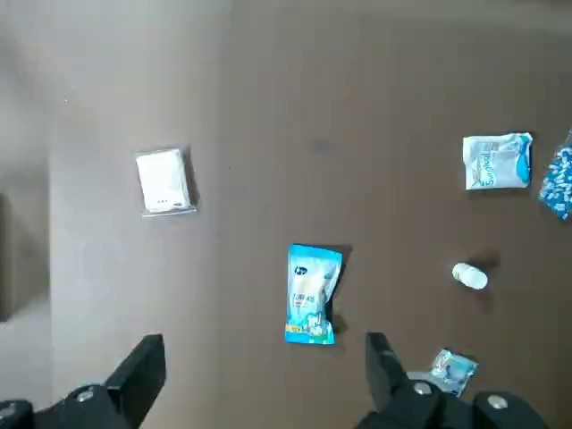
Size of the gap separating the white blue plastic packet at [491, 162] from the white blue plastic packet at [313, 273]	24.2 centimetres
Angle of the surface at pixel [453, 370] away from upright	88 degrees
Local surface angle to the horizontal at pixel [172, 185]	3 degrees
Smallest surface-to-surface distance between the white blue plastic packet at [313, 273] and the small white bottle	19.7 centimetres
